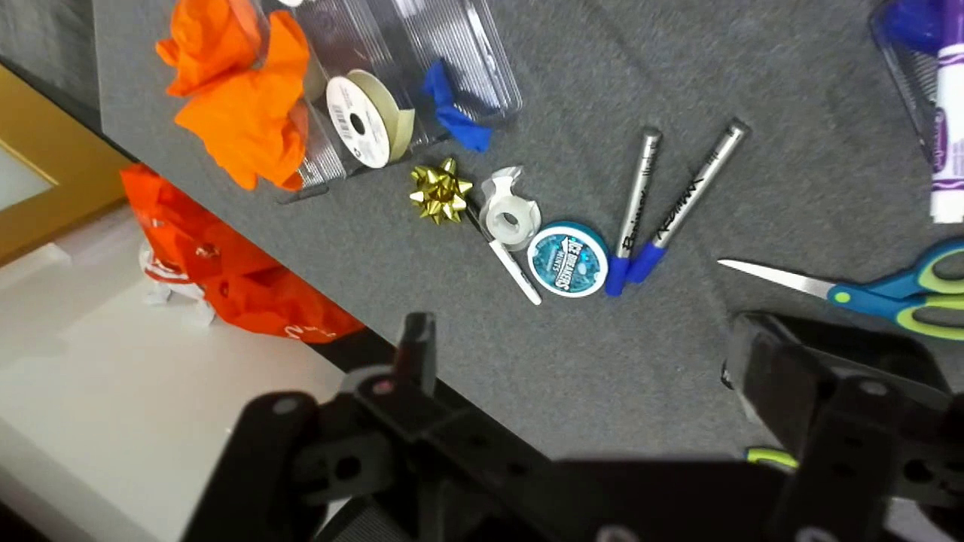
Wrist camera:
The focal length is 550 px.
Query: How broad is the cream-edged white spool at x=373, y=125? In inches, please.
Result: about 3.5in
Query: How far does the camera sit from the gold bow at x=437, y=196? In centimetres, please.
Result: about 56.2cm
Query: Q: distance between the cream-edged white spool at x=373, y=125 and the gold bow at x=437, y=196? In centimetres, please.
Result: about 12.1cm
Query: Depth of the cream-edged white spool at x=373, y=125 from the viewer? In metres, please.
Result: about 0.459m
